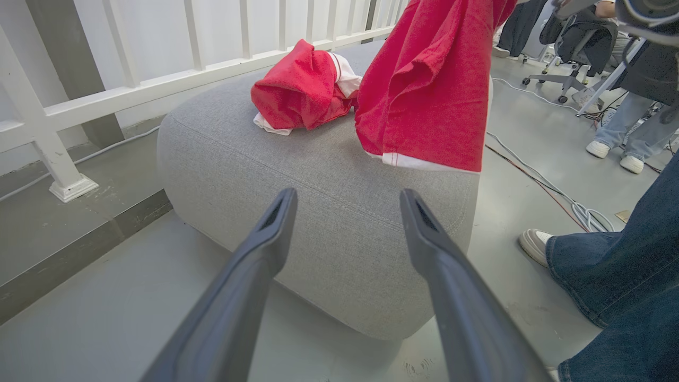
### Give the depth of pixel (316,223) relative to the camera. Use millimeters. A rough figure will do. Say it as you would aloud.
three hundred thirty-eight millimetres

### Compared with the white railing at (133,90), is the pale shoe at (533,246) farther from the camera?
yes

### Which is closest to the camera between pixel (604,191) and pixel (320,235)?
pixel (320,235)

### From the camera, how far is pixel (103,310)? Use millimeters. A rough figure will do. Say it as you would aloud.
four hundred fifty-five millimetres

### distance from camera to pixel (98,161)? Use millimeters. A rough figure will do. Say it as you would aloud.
six hundred fifty-five millimetres

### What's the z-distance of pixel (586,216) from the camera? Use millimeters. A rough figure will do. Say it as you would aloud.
nine hundred twenty-six millimetres

